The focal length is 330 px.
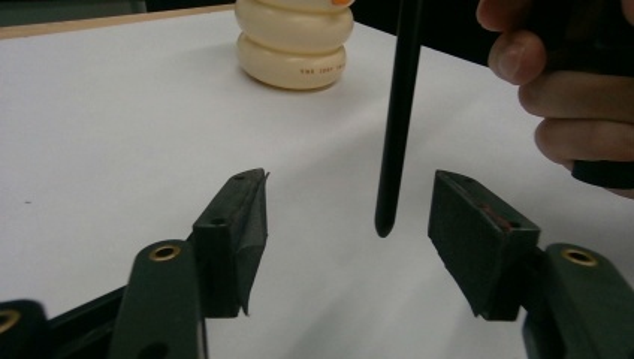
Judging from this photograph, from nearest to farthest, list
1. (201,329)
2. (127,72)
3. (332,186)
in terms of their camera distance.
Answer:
(201,329), (332,186), (127,72)

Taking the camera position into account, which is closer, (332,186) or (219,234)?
(219,234)

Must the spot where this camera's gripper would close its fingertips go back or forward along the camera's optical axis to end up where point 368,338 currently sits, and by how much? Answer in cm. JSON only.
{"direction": "forward", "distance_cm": 1.9}

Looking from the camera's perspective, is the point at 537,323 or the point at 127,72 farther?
the point at 127,72

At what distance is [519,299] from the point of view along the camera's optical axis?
72 mm

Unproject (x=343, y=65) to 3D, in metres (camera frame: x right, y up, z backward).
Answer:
(0.024, 0.104, -0.295)

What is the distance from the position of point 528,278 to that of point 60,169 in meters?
0.22

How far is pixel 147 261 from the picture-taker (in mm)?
62

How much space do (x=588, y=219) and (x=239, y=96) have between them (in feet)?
0.89

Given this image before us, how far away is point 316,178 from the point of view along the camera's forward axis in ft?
0.67

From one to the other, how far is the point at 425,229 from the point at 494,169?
98 millimetres

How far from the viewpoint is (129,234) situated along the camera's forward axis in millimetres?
154

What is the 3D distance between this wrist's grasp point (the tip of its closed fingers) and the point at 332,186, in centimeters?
8.9

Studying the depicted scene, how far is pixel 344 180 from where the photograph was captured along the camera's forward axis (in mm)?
208

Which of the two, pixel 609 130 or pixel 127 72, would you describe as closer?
pixel 609 130

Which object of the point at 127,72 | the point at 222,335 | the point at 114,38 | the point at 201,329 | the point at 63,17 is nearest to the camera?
the point at 201,329

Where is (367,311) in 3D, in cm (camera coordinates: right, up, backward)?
(2.2, -5.8, -14.1)

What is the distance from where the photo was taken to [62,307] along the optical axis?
12.2 centimetres

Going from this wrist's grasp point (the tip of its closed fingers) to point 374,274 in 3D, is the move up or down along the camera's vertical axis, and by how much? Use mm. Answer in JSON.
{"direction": "down", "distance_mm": 38}

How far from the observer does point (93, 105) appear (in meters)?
0.23

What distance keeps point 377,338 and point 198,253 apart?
96 millimetres

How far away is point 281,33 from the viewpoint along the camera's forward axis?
0.25 metres

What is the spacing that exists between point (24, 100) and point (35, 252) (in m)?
0.14

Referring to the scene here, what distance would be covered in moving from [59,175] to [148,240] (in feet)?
0.24

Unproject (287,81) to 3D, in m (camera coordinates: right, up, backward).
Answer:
(-0.025, 0.084, -0.276)

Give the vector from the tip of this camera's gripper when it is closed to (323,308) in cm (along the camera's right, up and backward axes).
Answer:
(-0.7, -4.8, -2.6)

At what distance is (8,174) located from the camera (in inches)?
6.73
